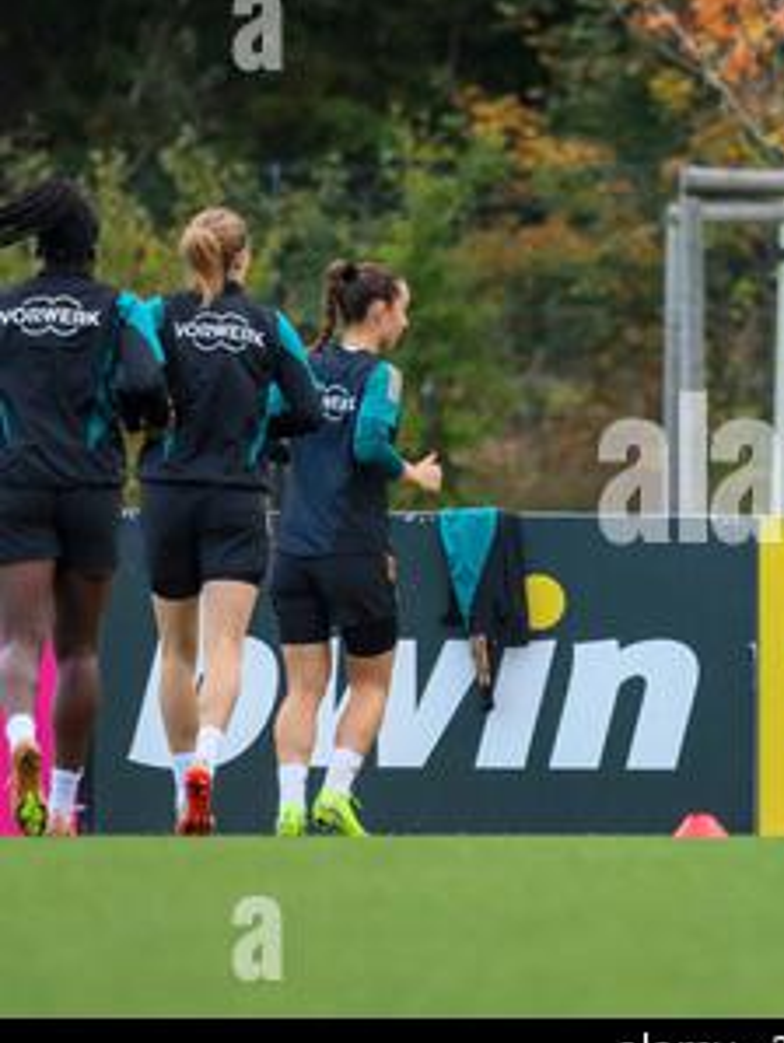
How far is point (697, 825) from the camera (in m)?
17.539
